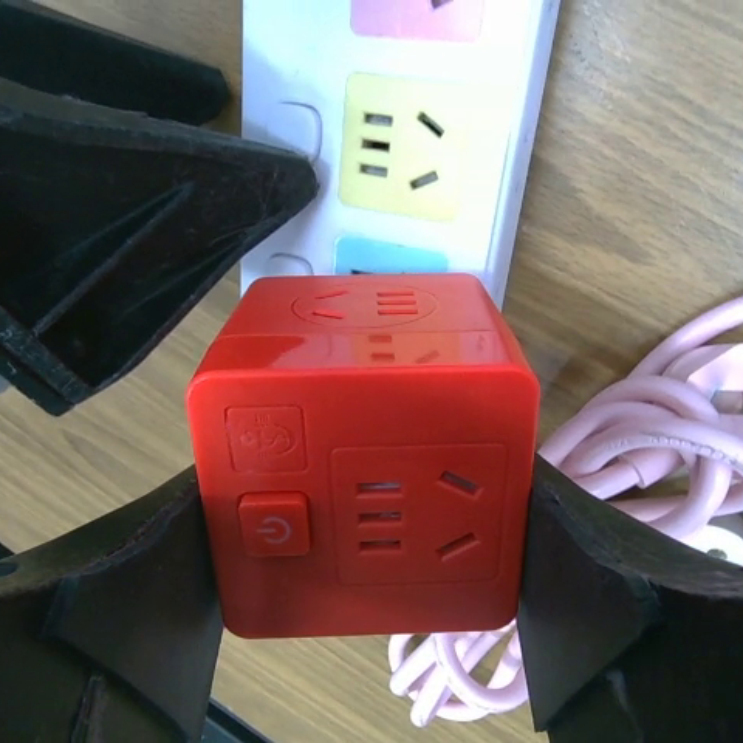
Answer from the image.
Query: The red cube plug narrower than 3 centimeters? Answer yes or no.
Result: no
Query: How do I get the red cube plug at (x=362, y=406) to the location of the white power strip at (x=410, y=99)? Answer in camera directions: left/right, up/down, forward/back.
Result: right: 0.9 centimeters, then up: 7.4 centimeters, then forward: 5.0 centimeters
